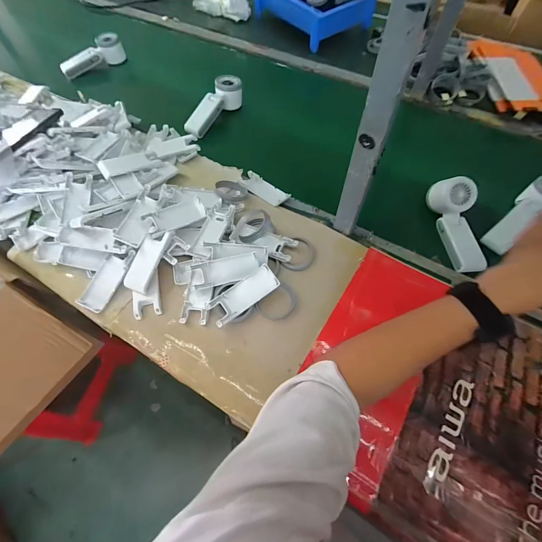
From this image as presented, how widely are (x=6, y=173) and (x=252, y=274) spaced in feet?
1.549

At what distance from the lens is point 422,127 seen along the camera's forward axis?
699 mm

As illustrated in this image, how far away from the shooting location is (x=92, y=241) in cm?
43.8

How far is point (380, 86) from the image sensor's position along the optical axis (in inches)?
11.14

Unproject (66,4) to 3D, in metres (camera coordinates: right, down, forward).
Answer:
(-0.701, -0.913, 0.990)

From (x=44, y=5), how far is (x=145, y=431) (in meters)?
1.551

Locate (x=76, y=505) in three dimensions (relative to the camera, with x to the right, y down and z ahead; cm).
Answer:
(-61.0, 73.4, 90.5)

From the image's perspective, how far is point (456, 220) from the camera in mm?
486

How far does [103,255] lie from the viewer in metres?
0.445

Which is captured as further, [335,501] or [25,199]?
[25,199]

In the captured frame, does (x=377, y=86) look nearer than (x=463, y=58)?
Yes

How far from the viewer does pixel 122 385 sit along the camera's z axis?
3.304 ft

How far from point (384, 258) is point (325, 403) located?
273 mm

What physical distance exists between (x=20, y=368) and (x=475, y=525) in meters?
0.637

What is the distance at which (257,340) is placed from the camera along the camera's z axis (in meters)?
0.409

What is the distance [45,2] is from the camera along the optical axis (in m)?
1.026

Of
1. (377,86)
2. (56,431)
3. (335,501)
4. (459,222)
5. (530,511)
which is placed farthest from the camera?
(56,431)

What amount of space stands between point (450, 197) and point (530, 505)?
40.6cm

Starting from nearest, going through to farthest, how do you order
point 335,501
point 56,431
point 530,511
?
point 335,501 < point 530,511 < point 56,431

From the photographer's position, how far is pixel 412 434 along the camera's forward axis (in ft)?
1.147

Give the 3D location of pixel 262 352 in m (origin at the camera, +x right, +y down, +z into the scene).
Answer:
(-0.012, 0.113, 0.401)

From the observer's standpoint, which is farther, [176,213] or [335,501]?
[176,213]

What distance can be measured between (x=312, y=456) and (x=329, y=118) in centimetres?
58.8
